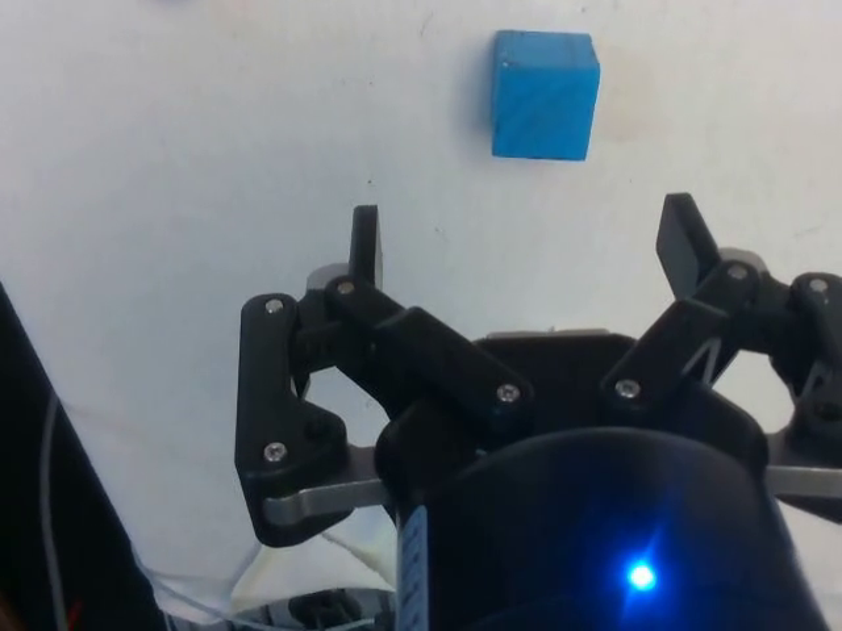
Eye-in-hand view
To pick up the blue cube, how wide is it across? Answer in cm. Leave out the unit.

5.1

